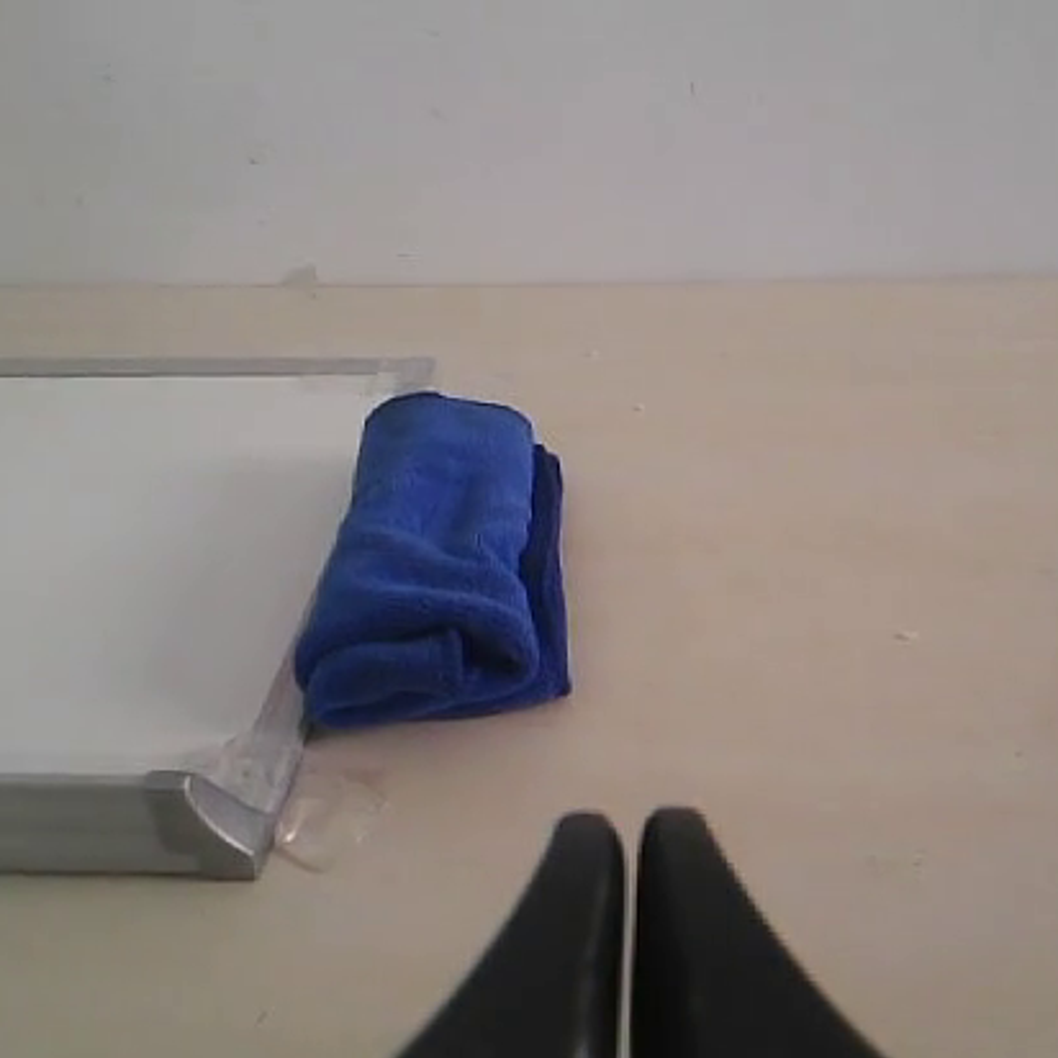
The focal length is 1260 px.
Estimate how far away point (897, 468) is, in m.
0.504
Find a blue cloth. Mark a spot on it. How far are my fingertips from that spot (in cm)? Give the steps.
Where the fingertips would meet: pixel (635, 899), depth ≈ 12.0 cm
Blue cloth: pixel (435, 622), depth ≈ 38.0 cm
Ahead = object depth − fingertip depth = 38.0 − 12.0 = 26.0 cm
Right of the fingertips ≈ -6.1 cm
Down from the fingertips ≈ -1.4 cm
Distance = √(ahead² + right² + down²) = √(26.0² + (-6.1)² + (-1.4)²) = 26.7 cm
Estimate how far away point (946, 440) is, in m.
0.522
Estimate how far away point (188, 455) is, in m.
0.524
